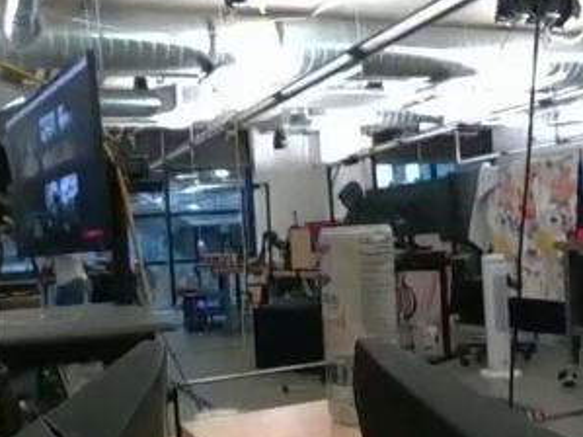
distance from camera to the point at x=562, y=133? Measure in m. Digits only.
5.91

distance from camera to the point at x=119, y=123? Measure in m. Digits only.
5.31

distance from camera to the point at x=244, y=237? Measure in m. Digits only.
5.44

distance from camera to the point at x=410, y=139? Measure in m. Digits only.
5.62

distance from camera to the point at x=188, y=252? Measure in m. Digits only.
5.40

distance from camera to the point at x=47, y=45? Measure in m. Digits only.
4.17

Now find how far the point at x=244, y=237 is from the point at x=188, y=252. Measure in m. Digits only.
0.51

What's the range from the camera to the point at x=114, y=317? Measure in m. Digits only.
1.30

